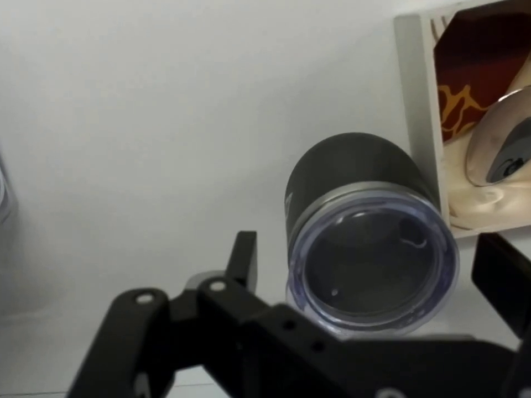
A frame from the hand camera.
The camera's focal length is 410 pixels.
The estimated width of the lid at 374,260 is 7.8 centimeters.
